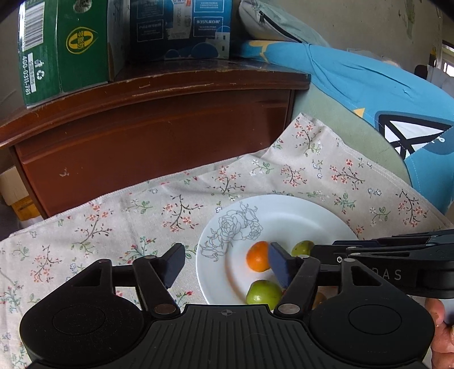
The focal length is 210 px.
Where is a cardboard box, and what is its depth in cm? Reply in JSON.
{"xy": [166, 30], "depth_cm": 34.5}
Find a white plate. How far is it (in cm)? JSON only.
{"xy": [287, 220], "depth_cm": 26.9}
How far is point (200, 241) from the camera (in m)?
0.22
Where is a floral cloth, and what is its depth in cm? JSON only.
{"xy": [126, 224], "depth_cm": 24.5}
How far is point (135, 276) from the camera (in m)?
0.08
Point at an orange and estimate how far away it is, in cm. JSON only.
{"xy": [257, 254], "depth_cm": 21.1}
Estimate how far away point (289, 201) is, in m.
0.29
